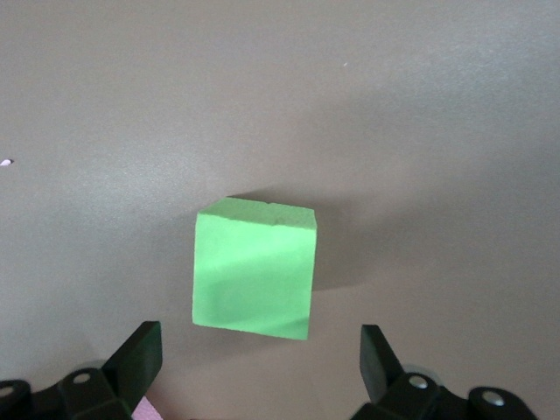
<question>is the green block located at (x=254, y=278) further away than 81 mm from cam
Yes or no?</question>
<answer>yes</answer>
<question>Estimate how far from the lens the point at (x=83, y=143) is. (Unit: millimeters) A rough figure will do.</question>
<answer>224 mm</answer>
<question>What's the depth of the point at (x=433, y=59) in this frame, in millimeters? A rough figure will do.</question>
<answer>199 mm</answer>
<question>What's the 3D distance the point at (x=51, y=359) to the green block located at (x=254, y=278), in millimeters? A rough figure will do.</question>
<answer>203 mm</answer>
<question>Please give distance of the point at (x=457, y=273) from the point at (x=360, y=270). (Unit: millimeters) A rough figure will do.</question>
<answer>63 mm</answer>
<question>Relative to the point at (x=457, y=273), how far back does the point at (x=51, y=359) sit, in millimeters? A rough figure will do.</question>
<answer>37 mm</answer>
